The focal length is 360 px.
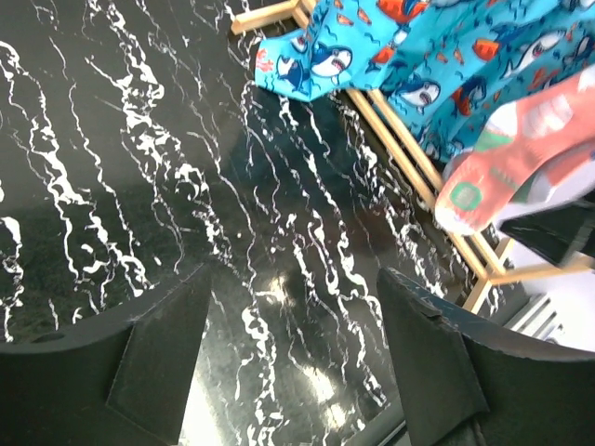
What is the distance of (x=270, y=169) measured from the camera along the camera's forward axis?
0.51 metres

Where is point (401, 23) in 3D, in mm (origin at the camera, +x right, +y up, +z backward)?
(127, 251, -445)

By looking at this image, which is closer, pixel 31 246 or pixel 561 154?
pixel 31 246

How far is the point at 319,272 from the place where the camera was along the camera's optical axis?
49.8 centimetres

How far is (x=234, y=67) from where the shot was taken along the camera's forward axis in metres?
0.53

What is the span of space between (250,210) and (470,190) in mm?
351

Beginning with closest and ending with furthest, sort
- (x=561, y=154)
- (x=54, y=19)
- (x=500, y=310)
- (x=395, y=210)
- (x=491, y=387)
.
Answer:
(x=491, y=387) → (x=54, y=19) → (x=561, y=154) → (x=395, y=210) → (x=500, y=310)

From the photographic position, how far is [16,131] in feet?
1.19

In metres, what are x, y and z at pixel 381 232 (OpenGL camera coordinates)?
(0.132, -0.010, -0.580)

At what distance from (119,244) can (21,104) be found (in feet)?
0.58

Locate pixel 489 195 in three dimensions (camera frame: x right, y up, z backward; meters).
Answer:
(0.293, 0.047, -0.553)

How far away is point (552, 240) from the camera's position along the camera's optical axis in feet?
1.16

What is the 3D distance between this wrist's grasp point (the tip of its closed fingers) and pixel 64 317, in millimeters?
298

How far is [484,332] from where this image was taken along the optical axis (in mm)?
80

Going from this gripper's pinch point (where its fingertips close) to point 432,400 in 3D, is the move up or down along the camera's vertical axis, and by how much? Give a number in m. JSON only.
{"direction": "down", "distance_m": 0.025}

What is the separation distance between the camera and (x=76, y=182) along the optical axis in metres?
0.38

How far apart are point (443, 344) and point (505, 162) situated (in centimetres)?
51.1

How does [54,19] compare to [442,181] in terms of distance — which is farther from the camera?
[442,181]

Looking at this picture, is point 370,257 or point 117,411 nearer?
point 117,411

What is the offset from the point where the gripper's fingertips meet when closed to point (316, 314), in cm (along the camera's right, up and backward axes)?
(2.5, -9.7, -32.8)

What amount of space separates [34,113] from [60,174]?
2.80 inches

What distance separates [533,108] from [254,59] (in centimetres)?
39.1

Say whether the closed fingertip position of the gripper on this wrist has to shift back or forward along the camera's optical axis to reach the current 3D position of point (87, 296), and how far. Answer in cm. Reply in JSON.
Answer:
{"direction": "forward", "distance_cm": 20.4}

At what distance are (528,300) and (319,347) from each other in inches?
21.54

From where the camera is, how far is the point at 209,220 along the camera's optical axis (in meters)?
0.44

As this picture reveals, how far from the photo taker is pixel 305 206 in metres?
0.52

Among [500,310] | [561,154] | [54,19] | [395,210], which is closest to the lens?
[54,19]
